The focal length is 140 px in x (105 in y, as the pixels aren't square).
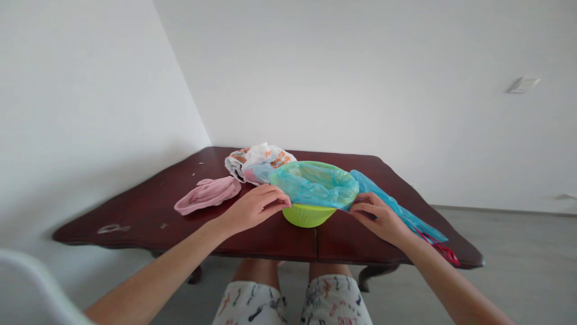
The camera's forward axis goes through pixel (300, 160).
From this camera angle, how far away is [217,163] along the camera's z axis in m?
1.065

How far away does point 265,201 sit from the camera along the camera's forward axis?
29.1 cm

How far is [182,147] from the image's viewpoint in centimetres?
84.2

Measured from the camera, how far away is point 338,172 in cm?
44.9

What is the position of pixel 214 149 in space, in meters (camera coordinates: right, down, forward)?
(-0.729, -0.127, 1.193)

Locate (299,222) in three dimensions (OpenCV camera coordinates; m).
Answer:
(-0.003, 0.275, 0.469)

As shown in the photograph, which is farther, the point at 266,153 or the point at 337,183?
the point at 266,153

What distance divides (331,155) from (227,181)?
31.75 inches

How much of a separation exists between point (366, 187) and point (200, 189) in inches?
27.32

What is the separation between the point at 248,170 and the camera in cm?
63.3

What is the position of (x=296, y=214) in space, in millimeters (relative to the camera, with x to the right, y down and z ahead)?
(-14, 243, 470)

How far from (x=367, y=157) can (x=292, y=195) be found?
0.926m

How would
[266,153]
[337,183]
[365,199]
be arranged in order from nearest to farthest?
[365,199] < [337,183] < [266,153]

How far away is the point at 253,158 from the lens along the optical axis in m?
0.660

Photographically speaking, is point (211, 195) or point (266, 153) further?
point (266, 153)

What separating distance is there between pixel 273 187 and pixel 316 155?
90.5 cm

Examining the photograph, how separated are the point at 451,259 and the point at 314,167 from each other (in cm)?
55.1

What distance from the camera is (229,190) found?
571mm

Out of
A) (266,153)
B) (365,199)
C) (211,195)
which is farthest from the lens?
(266,153)

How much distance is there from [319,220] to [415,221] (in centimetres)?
36.5

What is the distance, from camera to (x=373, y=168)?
96.2 centimetres

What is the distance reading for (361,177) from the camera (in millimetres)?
704

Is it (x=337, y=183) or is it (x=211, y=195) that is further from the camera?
(x=211, y=195)
